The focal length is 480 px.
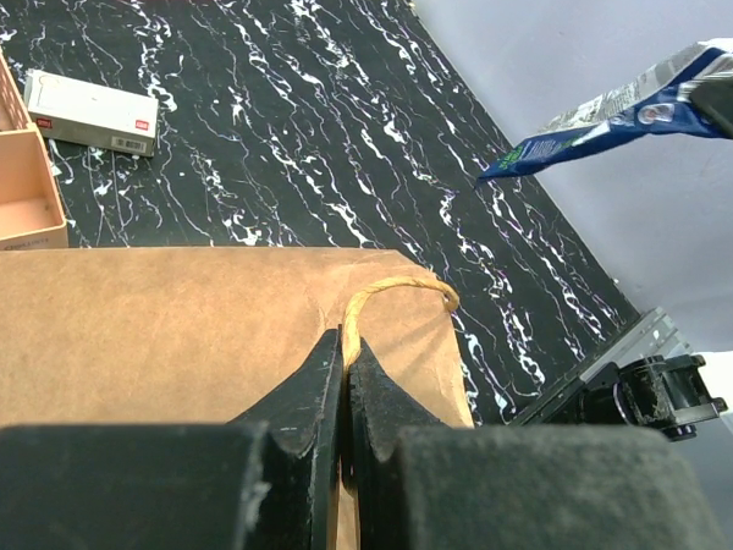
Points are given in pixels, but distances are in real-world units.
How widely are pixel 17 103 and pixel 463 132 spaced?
1.988 feet

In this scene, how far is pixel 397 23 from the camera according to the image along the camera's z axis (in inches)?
33.66

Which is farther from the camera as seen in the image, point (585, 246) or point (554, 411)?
point (585, 246)

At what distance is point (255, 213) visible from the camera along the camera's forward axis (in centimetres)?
53.0

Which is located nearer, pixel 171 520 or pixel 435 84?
pixel 171 520

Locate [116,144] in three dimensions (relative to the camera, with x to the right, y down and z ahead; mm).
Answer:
(-254, -133, 479)

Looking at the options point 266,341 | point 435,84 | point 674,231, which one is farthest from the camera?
point 435,84

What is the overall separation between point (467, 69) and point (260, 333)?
0.848 m

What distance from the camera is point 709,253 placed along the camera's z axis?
711mm

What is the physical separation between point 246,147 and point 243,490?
0.577m

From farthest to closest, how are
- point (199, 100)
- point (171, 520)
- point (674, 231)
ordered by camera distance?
1. point (674, 231)
2. point (199, 100)
3. point (171, 520)

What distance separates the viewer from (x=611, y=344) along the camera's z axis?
704mm

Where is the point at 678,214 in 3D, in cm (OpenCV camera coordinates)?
(46.5, -9.0, 72.2)

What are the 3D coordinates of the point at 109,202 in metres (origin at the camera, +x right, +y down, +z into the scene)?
(-0.252, -0.071, 0.459)

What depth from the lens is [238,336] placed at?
194mm

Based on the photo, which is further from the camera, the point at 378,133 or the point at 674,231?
the point at 674,231

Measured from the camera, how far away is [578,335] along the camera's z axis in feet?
2.225

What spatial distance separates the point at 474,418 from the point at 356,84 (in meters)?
0.500

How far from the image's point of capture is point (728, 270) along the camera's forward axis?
701 millimetres

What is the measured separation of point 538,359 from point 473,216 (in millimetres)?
218

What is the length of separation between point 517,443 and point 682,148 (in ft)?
2.662

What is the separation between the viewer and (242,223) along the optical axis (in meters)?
0.516

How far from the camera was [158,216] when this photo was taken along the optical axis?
0.475 metres
